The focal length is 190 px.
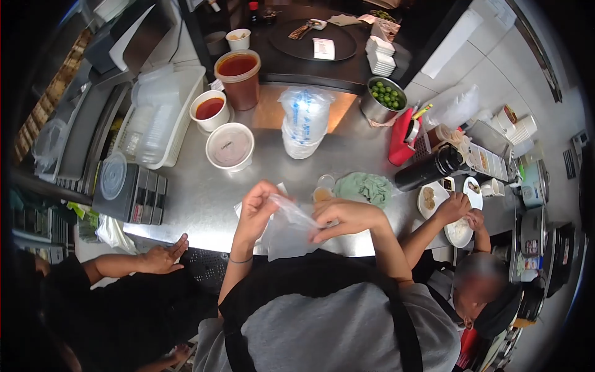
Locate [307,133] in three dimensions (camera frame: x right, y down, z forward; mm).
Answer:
(8, -116, 388)

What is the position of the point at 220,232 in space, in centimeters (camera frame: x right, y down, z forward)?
(-24.5, 12.6, 51.4)

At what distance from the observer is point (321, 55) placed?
62.2 centimetres

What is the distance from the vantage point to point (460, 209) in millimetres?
429

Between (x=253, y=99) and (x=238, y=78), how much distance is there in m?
0.167

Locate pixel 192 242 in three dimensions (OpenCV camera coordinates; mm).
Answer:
(-343, 164, 500)

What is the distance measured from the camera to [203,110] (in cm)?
55.8

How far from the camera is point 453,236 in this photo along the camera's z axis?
0.580m

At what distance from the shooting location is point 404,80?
0.566 metres

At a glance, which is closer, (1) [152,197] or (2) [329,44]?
(1) [152,197]

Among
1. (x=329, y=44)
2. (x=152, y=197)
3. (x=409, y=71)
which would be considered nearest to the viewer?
(x=152, y=197)

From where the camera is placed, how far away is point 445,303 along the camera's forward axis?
428mm

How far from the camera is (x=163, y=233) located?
19.22 inches

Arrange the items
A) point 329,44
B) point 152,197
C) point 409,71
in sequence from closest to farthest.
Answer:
1. point 152,197
2. point 409,71
3. point 329,44

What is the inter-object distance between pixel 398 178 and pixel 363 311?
1.664 ft

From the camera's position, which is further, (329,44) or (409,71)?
(329,44)

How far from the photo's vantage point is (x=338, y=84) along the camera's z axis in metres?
0.682

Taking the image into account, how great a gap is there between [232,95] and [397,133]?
58.2cm

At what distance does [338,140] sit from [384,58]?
0.418 metres

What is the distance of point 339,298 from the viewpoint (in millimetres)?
209

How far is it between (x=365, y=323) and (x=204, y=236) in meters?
0.499

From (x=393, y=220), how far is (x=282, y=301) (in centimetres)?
49.6
